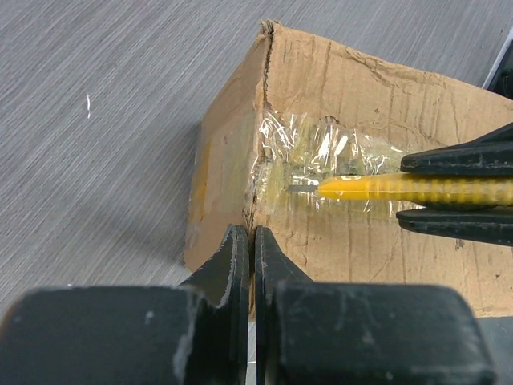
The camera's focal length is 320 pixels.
The horizontal offset in the image from the tool tip to the cutter seen at (401,188) is 5.4 centimeters right.
The cutter seen at (401,188) lies at roughly 11.0 centimeters from the camera.
